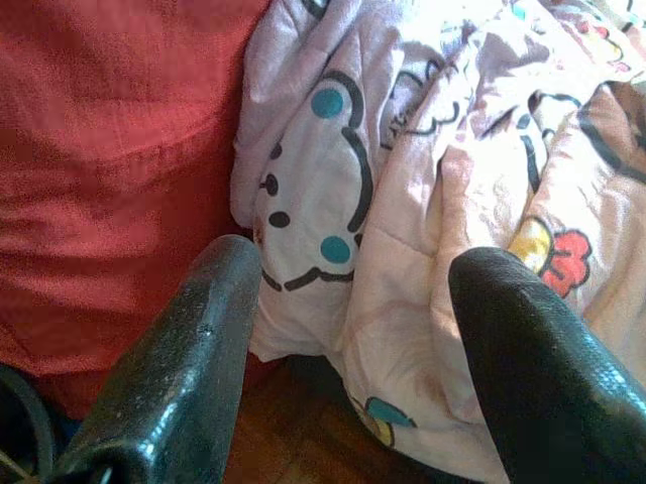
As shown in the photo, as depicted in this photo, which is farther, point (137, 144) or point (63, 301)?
point (63, 301)

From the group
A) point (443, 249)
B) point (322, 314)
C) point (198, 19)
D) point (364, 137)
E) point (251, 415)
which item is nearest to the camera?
point (198, 19)

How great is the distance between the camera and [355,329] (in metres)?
0.37

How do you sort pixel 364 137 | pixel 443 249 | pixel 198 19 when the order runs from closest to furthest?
pixel 198 19 → pixel 443 249 → pixel 364 137

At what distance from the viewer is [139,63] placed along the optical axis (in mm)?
254

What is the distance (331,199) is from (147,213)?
0.16 m

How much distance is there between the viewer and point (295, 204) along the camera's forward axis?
0.38m

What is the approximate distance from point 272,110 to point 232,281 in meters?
0.32

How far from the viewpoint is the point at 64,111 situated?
237 mm

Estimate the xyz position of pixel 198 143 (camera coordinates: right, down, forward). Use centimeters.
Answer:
(-10.8, -8.2, 35.0)

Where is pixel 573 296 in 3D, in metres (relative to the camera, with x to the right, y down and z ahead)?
(0.178, 0.041, 0.286)

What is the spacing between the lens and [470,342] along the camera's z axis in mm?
91

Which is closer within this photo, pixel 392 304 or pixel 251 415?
pixel 392 304

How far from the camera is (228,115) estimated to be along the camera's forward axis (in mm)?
366

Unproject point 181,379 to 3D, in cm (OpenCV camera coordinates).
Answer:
(-2.0, 1.9, 5.6)

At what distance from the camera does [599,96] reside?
38.7 centimetres

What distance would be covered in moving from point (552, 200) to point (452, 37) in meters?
0.18

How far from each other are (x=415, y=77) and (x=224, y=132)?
179 mm

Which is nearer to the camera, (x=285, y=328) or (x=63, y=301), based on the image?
(x=63, y=301)

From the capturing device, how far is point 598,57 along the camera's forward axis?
0.58 metres

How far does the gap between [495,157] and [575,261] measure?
10.6 cm

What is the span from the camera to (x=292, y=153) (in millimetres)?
373

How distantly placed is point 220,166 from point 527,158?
0.28 meters
